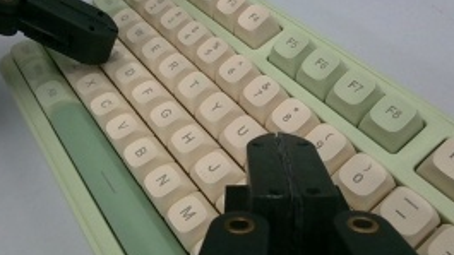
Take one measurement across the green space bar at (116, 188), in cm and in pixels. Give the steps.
True size ~ 1.7 cm
Edge pixels: (97, 203), (132, 178)
Size in the image = sqrt((132 - 97)**2 + (203 - 178)**2) = 43 px
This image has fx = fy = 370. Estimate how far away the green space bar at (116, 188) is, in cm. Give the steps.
Depth = focal length * true size / size in the image = 370 * 1.7 / 43 = 14.6 cm
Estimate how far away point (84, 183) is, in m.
0.16
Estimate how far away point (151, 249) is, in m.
0.14
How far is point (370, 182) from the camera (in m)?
0.13
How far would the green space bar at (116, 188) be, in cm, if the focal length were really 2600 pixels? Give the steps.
Depth = focal length * true size / size in the image = 2600 * 1.7 / 43 = 102.8 cm
